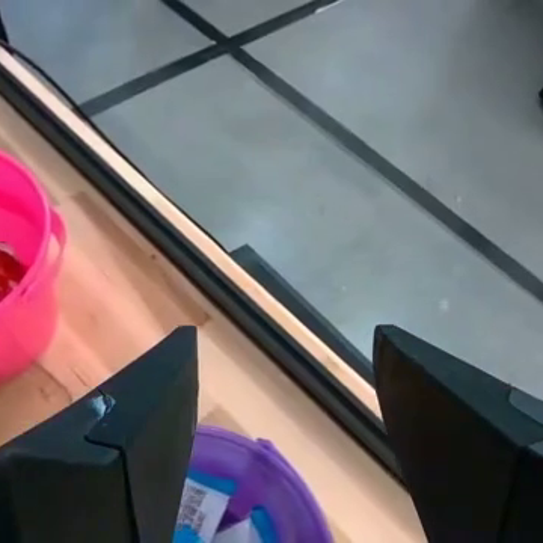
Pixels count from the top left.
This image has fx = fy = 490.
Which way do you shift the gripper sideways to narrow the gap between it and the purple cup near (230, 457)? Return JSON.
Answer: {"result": "left"}
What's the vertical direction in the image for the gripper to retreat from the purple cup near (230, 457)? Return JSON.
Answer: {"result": "up"}
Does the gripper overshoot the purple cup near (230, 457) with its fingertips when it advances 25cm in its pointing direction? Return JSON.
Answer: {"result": true}
